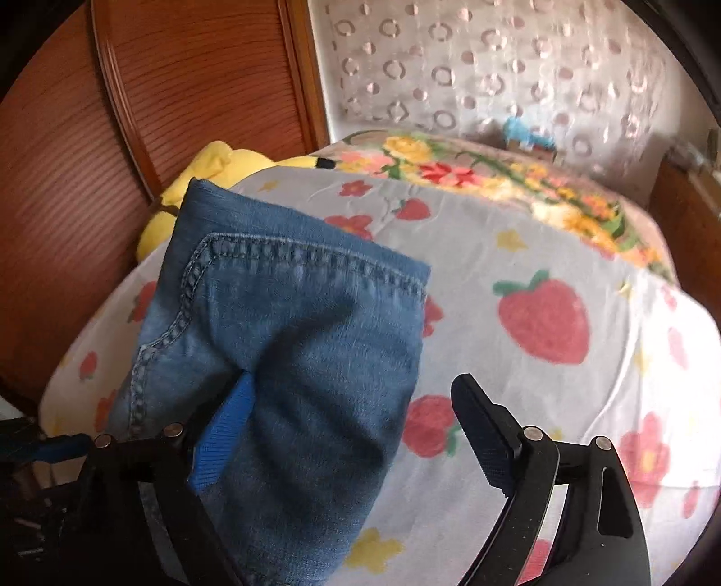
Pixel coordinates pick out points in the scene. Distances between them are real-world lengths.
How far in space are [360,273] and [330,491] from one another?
86mm

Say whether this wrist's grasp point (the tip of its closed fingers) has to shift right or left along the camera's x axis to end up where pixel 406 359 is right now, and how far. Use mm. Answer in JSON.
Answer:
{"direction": "right", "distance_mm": 20}

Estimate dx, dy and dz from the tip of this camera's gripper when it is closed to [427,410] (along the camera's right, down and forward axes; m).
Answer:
(0.038, 0.021, 0.002)

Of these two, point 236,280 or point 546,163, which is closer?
point 236,280

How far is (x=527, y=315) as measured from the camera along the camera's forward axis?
0.517 ft

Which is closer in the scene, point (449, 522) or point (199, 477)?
point (199, 477)

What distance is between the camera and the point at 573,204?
0.696 m

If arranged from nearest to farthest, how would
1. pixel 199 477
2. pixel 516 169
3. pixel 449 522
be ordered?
pixel 199 477
pixel 449 522
pixel 516 169

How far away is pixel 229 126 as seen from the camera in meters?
0.692

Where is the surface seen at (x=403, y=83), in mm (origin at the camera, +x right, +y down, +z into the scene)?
(338, -1416, 1398)

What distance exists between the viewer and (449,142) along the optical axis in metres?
1.026

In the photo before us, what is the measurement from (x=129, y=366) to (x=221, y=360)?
5.63 inches

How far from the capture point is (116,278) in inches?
22.23

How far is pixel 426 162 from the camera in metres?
0.929

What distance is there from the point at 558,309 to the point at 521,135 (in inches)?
65.43

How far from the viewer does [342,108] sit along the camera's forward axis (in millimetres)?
1734

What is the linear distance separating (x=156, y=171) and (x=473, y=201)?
2.453 ft

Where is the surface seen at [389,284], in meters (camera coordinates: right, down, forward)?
(0.015, -0.006, 0.109)

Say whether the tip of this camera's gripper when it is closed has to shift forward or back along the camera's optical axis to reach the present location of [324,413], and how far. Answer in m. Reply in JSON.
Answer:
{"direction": "back", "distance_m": 0.032}

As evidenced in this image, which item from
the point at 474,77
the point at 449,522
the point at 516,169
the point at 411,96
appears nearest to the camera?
the point at 449,522

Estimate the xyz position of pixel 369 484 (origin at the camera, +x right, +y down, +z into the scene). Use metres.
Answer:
(0.007, 0.072, 0.091)

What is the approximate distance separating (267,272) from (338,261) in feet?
0.092

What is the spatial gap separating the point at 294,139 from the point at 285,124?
8.4 cm

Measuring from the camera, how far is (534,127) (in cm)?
120.0

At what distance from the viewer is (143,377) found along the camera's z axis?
0.102 meters

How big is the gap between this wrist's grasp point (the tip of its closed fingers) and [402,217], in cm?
15.9

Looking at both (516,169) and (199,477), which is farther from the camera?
(516,169)
